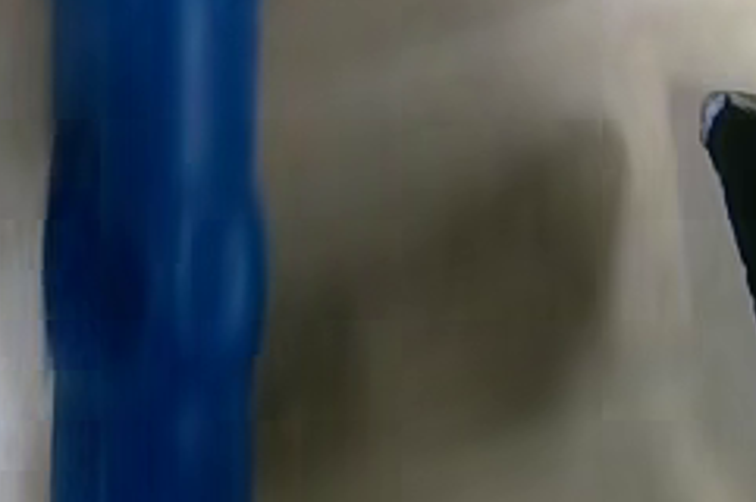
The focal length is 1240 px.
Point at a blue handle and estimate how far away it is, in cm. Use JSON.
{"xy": [152, 290], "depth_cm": 9.2}
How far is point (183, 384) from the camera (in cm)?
9.2
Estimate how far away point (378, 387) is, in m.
0.109
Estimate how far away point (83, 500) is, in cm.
9.2
